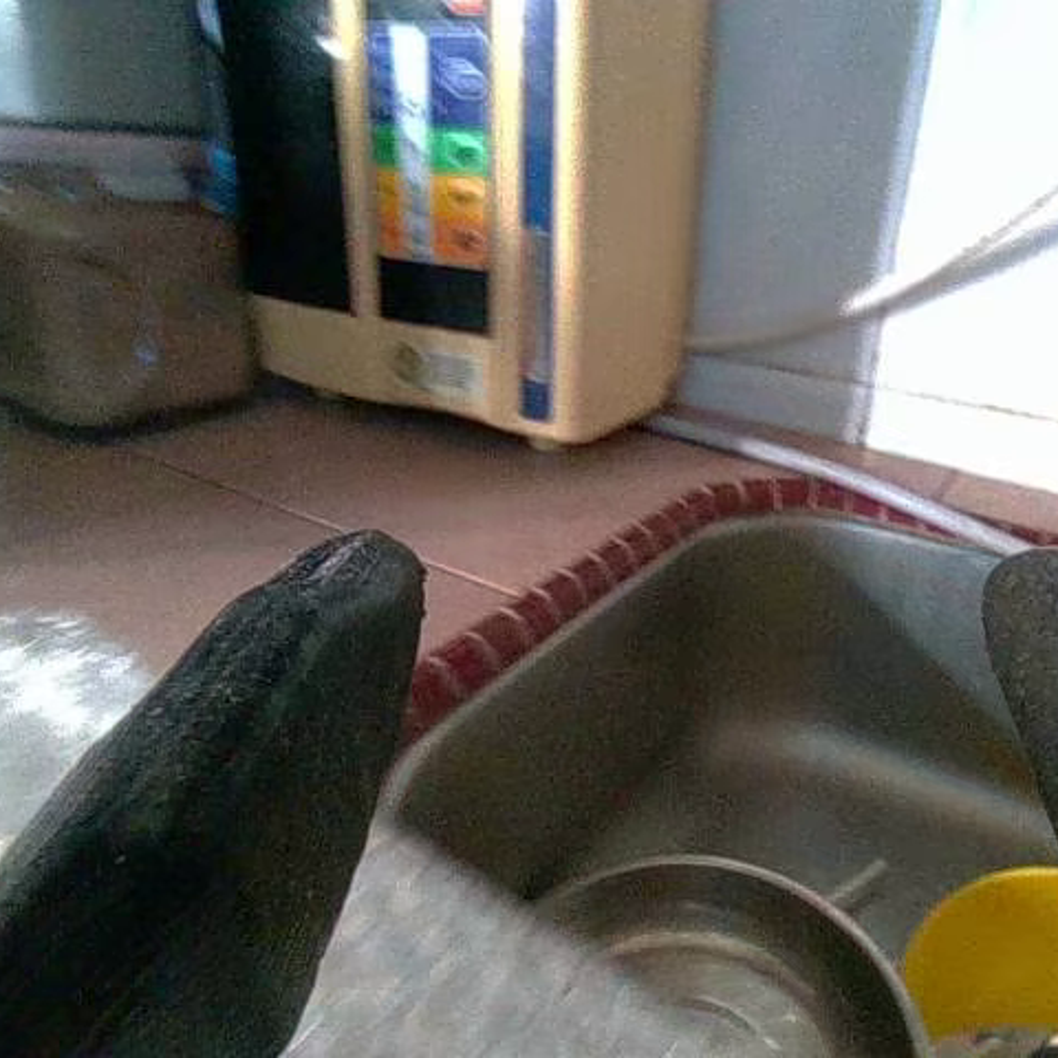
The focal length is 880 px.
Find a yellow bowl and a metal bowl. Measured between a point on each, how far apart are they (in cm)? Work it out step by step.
Yellow bowl: at (968, 981), depth ≈ 32.7 cm
Metal bowl: at (735, 942), depth ≈ 35.2 cm
Offset in the image plane ≈ 8.5 cm
Depth offset = 35.2 - 32.7 = 2.5 cm
Total distance = √(offset in the image plane² + depth offset²) = √(8.5² + 2.5²) = 8.9 cm
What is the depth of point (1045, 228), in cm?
43.3
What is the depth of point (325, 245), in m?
0.44
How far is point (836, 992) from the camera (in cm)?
33.0
